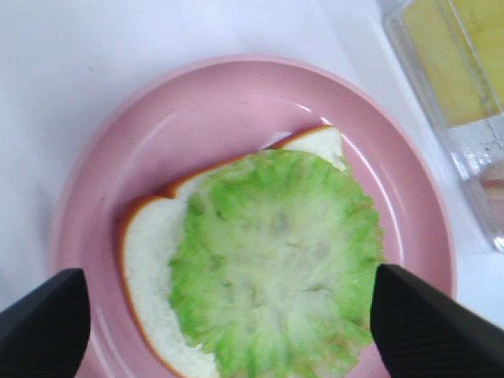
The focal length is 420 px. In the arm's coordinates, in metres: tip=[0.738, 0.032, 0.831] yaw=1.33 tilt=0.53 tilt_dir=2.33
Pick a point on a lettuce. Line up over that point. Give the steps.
Lettuce: pixel (278, 265)
Going straight down, the gripper lands at: (178, 266)
Offset right in the image ≈ 0.049 m
Offset up in the image ≈ 0.000 m
Image right, in the arm's axes = (cos(yaw), sin(yaw)) = (cos(1.33), sin(1.33)) = (0.238, 0.971)
Image up, in the arm's axes = (-sin(yaw), cos(yaw)) = (-0.971, 0.238)
Move = offset right * image right + offset up * image up = 0.049 * (0.238, 0.971) + 0.000 * (-0.971, 0.238) = (0.012, 0.048) m
Goal = tip + move = (0.738, 0.032) + (0.012, 0.048) = (0.750, 0.080) m
Length of the move = sqrt(0.012^2 + 0.048^2) = 0.049 m
Lined up before moving (within 0.02 m)? 0.049 >= 0.02, so no
